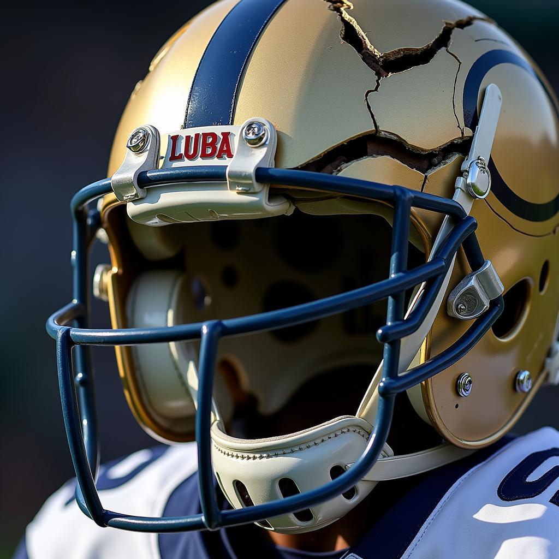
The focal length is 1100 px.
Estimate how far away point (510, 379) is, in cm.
64.8
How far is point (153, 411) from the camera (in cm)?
69.9
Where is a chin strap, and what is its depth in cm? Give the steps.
Position in the image: (415, 463)
Edge pixels: (348, 466), (474, 450)
Apparent size = √((474 - 348)² + (466 - 450)²) = 127 px
Actual size ≈ 7.1 cm
Depth = focal length × actual size / apparent size = 1100 × 7.1 / 127 = 61.5 cm
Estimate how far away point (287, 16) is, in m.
0.617
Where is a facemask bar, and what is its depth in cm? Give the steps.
Position in the image: (251, 325)
Edge pixels: (64, 415), (480, 251)
Apparent size = √((480 - 64)² + (415 - 251)²) = 447 px
Actual size ≈ 22.9 cm
Depth = focal length × actual size / apparent size = 1100 × 22.9 / 447 = 56.4 cm
